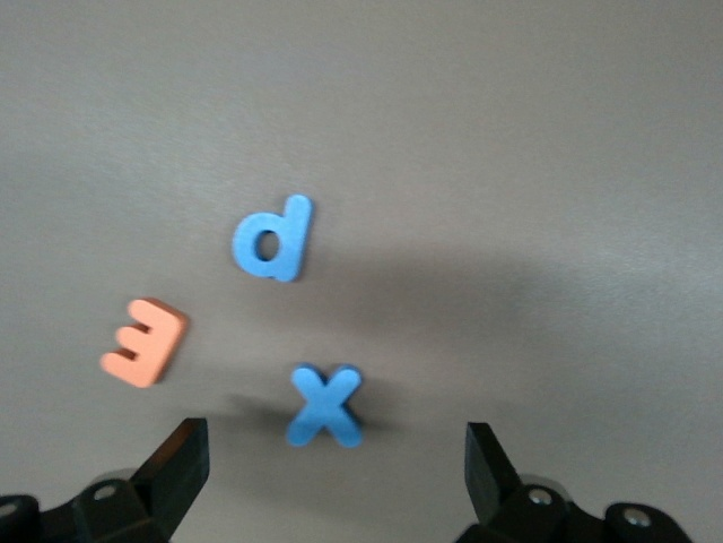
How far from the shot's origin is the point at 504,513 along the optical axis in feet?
0.33

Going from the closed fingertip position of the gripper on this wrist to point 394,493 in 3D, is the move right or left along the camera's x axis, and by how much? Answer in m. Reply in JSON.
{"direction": "right", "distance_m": 0.023}

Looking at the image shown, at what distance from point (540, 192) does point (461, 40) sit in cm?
6.7

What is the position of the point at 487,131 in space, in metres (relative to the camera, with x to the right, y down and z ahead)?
(0.048, -0.057, 0.171)

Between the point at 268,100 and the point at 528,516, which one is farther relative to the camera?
the point at 268,100

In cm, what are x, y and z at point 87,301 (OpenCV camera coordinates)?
(-10.9, 1.0, 17.1)

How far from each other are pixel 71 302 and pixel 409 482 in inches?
6.08

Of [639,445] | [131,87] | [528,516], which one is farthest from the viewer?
[639,445]

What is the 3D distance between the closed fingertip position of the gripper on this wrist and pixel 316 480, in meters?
0.03

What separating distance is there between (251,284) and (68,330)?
7.5 centimetres

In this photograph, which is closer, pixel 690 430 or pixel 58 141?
pixel 58 141

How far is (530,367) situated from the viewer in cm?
18.0

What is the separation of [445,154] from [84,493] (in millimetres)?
156

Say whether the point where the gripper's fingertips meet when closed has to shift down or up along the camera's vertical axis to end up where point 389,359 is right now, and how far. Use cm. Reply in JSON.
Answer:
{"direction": "up", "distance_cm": 2.9}

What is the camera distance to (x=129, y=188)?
168 millimetres

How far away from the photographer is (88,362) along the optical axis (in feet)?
0.57

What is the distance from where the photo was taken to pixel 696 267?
0.18 meters

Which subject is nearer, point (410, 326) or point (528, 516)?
point (528, 516)

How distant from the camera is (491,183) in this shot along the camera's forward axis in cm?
17.3

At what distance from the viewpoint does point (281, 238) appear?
166 mm

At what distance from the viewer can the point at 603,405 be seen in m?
0.18

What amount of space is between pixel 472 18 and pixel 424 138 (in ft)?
0.16

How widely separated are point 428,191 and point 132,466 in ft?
0.54

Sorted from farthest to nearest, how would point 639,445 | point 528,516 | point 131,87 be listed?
point 639,445 > point 131,87 > point 528,516

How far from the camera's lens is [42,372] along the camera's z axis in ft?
0.57

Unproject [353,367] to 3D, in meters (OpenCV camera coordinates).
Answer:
(-0.005, 0.037, 0.177)

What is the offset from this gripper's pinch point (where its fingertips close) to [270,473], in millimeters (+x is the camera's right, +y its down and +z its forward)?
(-29, 19, 16)
